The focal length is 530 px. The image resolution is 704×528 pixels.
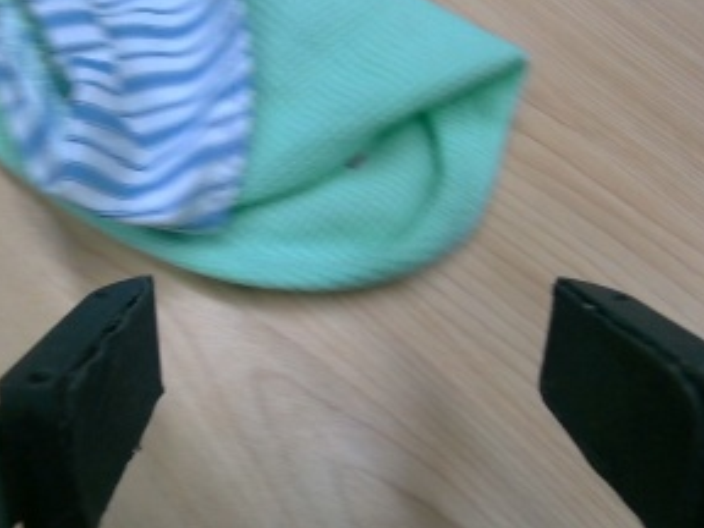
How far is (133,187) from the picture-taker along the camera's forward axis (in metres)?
0.124

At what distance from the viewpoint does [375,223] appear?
145 mm

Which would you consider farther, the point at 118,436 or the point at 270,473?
the point at 270,473

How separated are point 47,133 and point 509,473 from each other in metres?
0.138

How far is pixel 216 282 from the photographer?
135 mm

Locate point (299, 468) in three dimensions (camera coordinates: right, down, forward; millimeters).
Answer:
(-12, 46, 118)

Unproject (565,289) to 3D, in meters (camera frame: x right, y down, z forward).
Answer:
(0.036, 0.004, 0.094)

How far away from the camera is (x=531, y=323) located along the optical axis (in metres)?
0.146

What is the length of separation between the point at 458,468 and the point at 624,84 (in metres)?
0.150

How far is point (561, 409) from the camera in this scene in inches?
3.71

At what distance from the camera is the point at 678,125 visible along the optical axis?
0.625ft

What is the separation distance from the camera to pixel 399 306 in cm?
14.1

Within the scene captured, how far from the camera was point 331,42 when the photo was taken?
0.147 m

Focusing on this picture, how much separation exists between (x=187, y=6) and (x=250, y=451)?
11.4cm

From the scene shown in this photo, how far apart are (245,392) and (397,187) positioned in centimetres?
6.9

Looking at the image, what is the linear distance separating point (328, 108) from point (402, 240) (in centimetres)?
4.1

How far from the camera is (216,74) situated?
0.135 meters

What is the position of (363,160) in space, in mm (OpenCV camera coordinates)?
(3, -29, 150)

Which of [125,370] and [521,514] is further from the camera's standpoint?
[521,514]

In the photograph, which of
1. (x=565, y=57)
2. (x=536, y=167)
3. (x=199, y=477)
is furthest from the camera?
(x=565, y=57)

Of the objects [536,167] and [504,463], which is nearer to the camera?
[504,463]

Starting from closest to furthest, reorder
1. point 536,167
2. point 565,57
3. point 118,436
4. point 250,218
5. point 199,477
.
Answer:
point 118,436 → point 199,477 → point 250,218 → point 536,167 → point 565,57

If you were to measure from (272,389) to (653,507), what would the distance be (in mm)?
78
